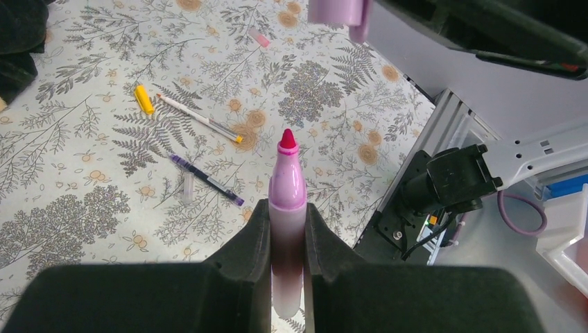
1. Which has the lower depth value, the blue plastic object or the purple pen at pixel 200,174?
the purple pen
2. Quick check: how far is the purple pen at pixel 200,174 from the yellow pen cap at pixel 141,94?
13.8 cm
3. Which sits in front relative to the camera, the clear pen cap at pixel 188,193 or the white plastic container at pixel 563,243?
the clear pen cap
